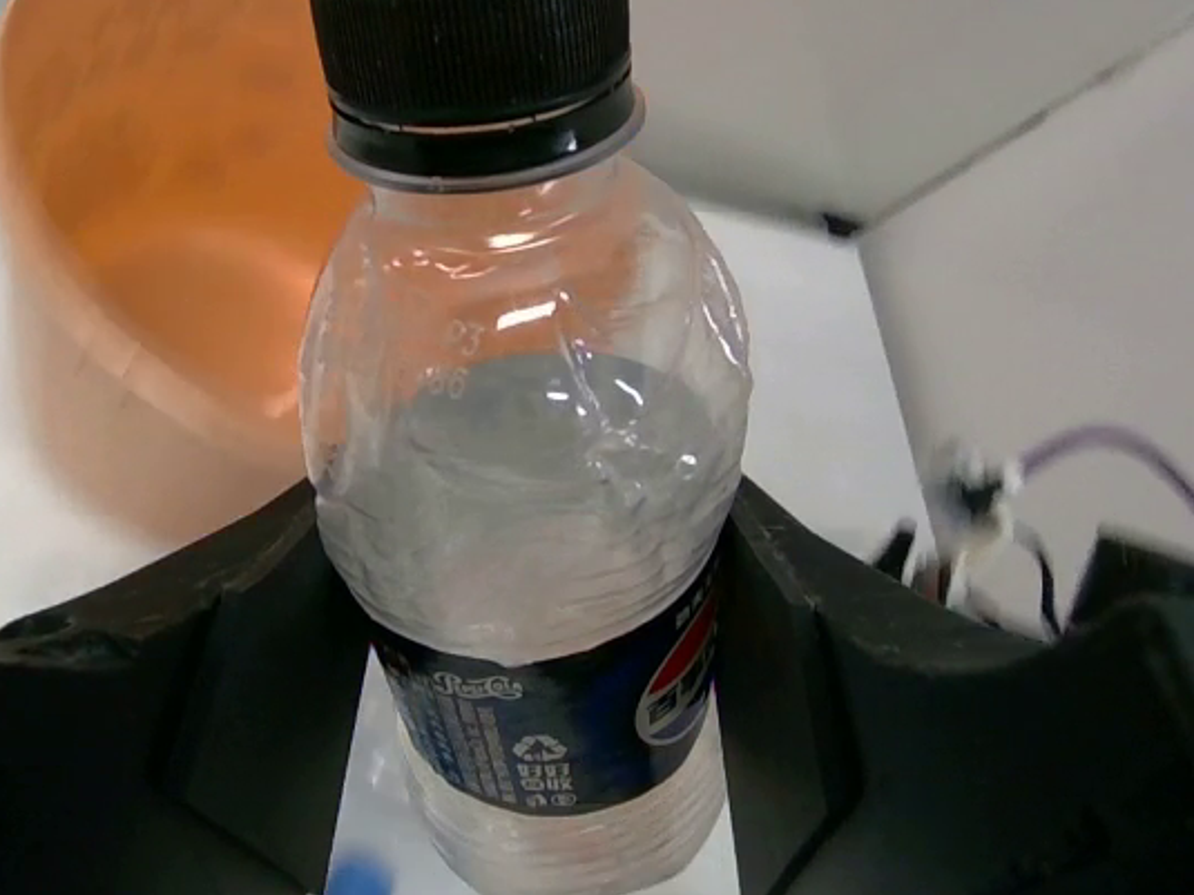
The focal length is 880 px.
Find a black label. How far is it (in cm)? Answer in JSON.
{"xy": [570, 735], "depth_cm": 11.1}
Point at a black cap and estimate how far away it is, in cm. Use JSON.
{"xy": [467, 16], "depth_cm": 7.9}
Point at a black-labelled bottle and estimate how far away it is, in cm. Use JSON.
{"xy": [525, 382], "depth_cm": 9.4}
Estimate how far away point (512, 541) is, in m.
0.099
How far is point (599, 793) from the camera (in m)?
0.120
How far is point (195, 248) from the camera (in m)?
0.491
